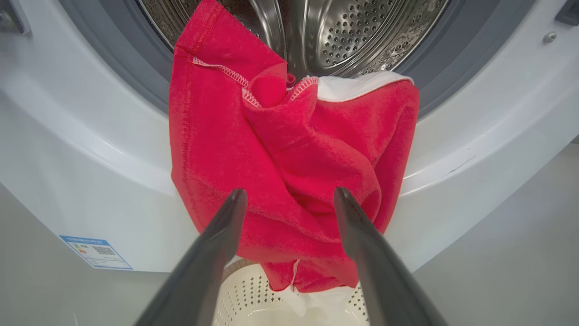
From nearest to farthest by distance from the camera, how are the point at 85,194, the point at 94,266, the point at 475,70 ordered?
the point at 475,70 < the point at 85,194 < the point at 94,266

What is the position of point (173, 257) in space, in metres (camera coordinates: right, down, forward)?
(-0.164, 0.145, 0.315)

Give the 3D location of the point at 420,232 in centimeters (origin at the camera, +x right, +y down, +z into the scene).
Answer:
(17.2, 9.7, 28.0)

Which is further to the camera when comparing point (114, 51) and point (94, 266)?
point (94, 266)

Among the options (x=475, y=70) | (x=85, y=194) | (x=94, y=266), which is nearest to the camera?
(x=475, y=70)

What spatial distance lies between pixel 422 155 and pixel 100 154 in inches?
11.81

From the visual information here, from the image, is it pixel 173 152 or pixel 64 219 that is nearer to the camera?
pixel 173 152

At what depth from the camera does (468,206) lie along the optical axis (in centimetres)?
24.3

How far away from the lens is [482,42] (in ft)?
0.47

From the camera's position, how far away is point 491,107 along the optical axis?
17.4 centimetres

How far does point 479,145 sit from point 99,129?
33.0cm

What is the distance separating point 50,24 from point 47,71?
0.122 ft

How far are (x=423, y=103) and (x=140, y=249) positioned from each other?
0.37 m

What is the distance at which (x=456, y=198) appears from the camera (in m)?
0.23

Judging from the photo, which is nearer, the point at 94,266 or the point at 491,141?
the point at 491,141

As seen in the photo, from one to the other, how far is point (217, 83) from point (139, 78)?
70mm

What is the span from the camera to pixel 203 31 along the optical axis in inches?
6.61

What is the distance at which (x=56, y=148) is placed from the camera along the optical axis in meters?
0.18

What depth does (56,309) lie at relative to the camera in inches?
13.14

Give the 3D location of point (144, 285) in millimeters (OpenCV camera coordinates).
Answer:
(-249, 224, 374)

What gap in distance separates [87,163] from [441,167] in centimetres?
33.1

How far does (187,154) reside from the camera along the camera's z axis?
17.6 cm

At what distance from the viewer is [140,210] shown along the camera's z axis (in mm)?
238
